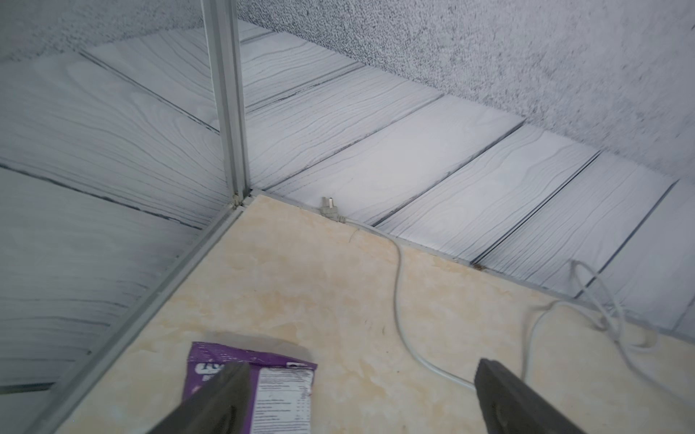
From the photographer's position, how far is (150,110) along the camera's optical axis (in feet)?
0.951

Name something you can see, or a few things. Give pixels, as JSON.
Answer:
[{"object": "purple snack packet", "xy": [255, 375]}]

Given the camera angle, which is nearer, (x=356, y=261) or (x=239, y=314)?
(x=239, y=314)

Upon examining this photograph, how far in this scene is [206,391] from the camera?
73 mm

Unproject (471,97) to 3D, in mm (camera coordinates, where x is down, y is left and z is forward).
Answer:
(-185, -190, 383)

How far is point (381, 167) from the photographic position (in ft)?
1.336

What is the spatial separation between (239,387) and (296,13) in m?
0.438

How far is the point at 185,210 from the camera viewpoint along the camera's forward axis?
367mm

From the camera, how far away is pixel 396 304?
36.3 cm

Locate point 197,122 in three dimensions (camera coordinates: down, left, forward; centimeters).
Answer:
(-13.5, 22.4, 35.3)

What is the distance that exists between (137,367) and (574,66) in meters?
0.620

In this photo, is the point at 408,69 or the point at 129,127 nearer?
the point at 129,127

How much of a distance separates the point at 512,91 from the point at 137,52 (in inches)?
19.32

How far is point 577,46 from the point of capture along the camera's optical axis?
0.311m

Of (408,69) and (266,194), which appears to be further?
(266,194)

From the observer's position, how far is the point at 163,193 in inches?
13.05

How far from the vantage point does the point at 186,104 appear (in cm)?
33.1

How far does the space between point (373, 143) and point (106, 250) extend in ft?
1.205
